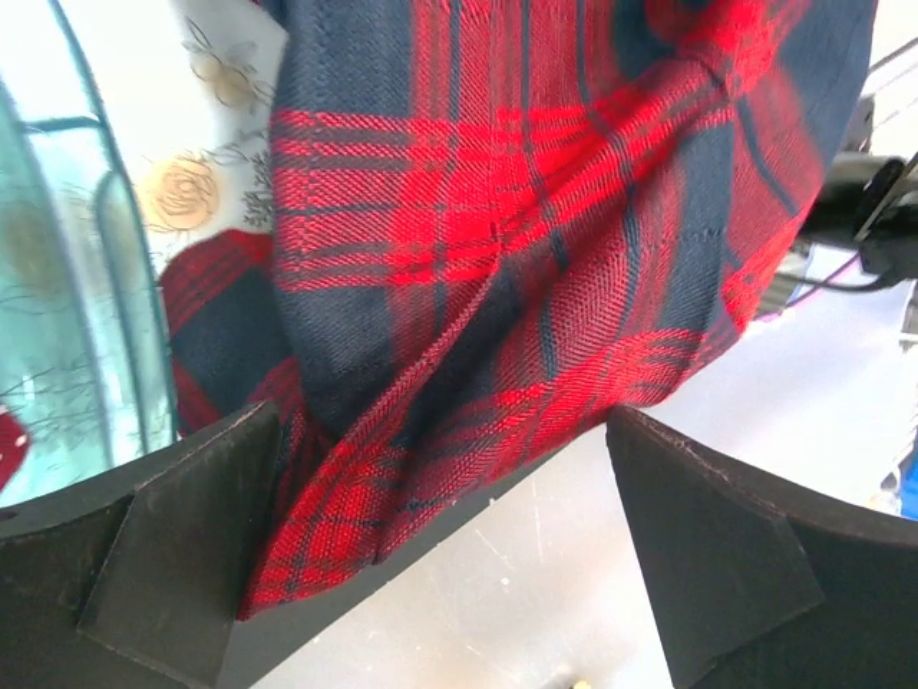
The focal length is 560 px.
Query: Is the plaid cloth located at (534, 204) at a distance of less than 9 centimeters from the tips of the gripper fingers?
Result: Yep.
